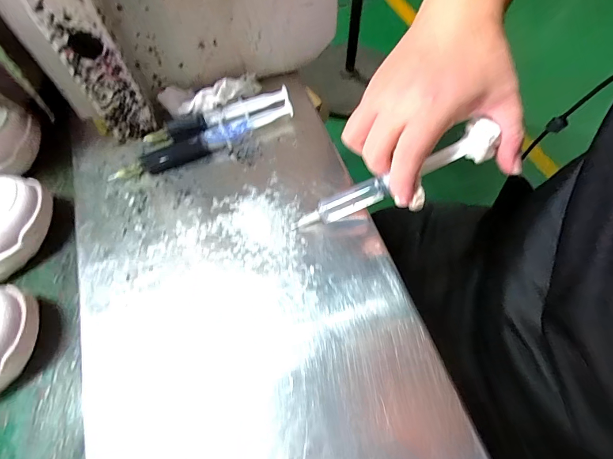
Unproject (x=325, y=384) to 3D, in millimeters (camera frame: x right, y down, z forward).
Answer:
(13, 106, 238)

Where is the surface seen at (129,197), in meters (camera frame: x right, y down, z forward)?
(-0.157, -0.029, 0.309)

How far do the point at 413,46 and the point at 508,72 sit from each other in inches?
2.63

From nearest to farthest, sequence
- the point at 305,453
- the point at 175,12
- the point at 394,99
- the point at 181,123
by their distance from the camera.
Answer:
the point at 305,453
the point at 394,99
the point at 175,12
the point at 181,123

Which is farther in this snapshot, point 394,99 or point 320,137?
point 320,137

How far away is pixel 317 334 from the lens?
25.7cm

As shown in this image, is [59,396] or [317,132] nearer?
[59,396]

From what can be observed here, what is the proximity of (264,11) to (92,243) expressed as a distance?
0.833 ft

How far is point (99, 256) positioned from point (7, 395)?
0.118 meters

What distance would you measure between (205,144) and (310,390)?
8.96 inches

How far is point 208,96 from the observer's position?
32.4cm

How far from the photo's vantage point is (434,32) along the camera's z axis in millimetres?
244

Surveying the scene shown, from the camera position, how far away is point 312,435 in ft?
0.727

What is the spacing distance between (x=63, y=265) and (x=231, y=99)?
214mm

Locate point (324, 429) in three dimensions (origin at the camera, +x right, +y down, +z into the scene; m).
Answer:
(0.012, 0.128, 0.223)

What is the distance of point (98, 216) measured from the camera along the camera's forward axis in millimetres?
299

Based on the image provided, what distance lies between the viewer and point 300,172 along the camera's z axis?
32.3cm

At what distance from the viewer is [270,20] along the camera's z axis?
0.326 metres

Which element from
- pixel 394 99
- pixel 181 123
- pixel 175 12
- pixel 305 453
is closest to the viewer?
pixel 305 453

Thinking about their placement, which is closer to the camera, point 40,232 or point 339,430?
point 339,430

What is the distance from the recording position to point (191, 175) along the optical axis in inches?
12.48

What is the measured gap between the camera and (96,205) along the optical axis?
0.304 metres

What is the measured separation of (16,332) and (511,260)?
1.307 ft
